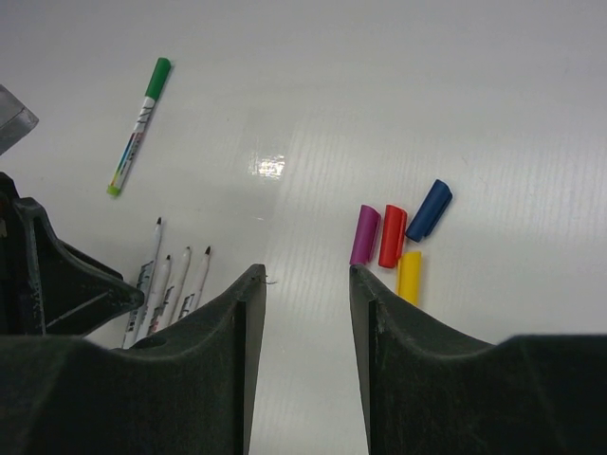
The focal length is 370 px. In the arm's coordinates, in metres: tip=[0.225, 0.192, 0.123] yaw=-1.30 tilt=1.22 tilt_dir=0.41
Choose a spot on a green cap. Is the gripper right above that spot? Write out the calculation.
Green cap: pixel (163, 65)
Going straight down, the gripper lands at: (369, 300)
Error right in the picture ≈ -0.185 m
Error up in the picture ≈ 0.233 m
Picture right, in the arm's axes = (cos(yaw), sin(yaw)) = (cos(-1.30), sin(-1.30)) = (0.267, -0.964)
Picture up, in the arm's axes = (-sin(yaw), cos(yaw)) = (0.964, 0.267)
Move = error right · picture right + error up · picture up = -0.185 · (0.267, -0.964) + 0.233 · (0.964, 0.267) = (0.175, 0.241) m
Target = tip + move = (0.225, 0.192) + (0.175, 0.241) = (0.400, 0.433) m
Length of the move = √(0.175² + 0.241²) = 0.298 m
Lined up (within 0.02 m)? 0.298 ≥ 0.02, so no
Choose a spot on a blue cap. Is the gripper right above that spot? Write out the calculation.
Blue cap: pixel (432, 208)
Going straight down, the gripper lands at: (369, 300)
Error right in the picture ≈ 0.047 m
Error up in the picture ≈ 0.056 m
Picture right, in the arm's axes = (cos(yaw), sin(yaw)) = (cos(-1.30), sin(-1.30)) = (0.267, -0.964)
Picture up, in the arm's axes = (-sin(yaw), cos(yaw)) = (0.964, 0.267)
Move = error right · picture right + error up · picture up = 0.047 · (0.267, -0.964) + 0.056 · (0.964, 0.267) = (0.067, -0.030) m
Target = tip + move = (0.225, 0.192) + (0.067, -0.030) = (0.292, 0.162) m
Length of the move = √(0.067² + (-0.030)²) = 0.073 m
Lined up (within 0.02 m)? 0.073 ≥ 0.02, so no
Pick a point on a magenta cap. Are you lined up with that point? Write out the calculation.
Magenta cap: pixel (370, 218)
Going straight down, the gripper lands at: (369, 300)
Error right in the picture ≈ 0.006 m
Error up in the picture ≈ 0.053 m
Picture right, in the arm's axes = (cos(yaw), sin(yaw)) = (cos(-1.30), sin(-1.30)) = (0.267, -0.964)
Picture up, in the arm's axes = (-sin(yaw), cos(yaw)) = (0.964, 0.267)
Move = error right · picture right + error up · picture up = 0.006 · (0.267, -0.964) + 0.053 · (0.964, 0.267) = (0.053, 0.008) m
Target = tip + move = (0.225, 0.192) + (0.053, 0.008) = (0.278, 0.200) m
Length of the move = √(0.053² + 0.008²) = 0.054 m
Lined up (within 0.02 m)? 0.054 ≥ 0.02, so no
